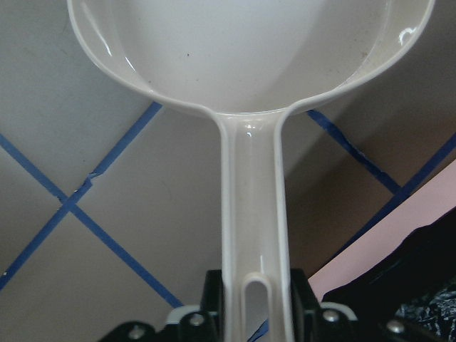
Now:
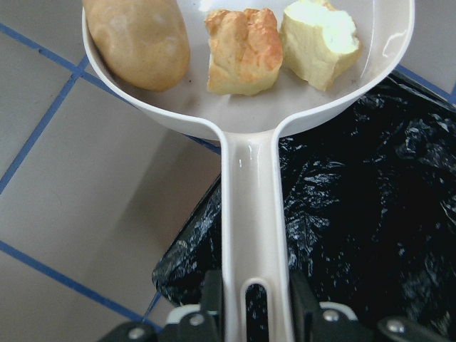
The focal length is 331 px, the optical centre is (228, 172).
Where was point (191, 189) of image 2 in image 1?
[328, 247]
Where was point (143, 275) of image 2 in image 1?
hidden
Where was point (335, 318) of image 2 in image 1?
on the gripper
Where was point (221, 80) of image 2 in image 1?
out of view
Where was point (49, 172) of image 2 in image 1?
[155, 171]
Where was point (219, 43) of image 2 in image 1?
out of view
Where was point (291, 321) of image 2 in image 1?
on the gripper
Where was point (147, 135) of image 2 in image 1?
[292, 156]
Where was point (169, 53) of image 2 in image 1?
out of view
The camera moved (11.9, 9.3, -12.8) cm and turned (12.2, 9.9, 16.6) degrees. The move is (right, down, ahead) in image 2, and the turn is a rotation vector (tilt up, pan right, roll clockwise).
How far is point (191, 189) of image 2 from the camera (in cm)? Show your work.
In image 1: (328, 247)
Lens distortion: small
With the camera's turn undone = (328, 247) rotated by (-12.2, -9.9, -16.6) degrees = (301, 295)
Disparity in x = 301 - 191 = 110 px
Pixels from centre = 301 - 228 = 73 px
Depth = (focal length × move right - pixels from centre × move ahead) / disparity = (331 × 11.9 - 73 × (-12.8)) / 110 = (3938.9 - (-934.4)) / 110 = 4873.3 / 110 = 44.3 cm
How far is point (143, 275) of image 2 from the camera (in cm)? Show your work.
In image 1: hidden, so can't triangulate
Estimated depth ≈ 42.2 cm
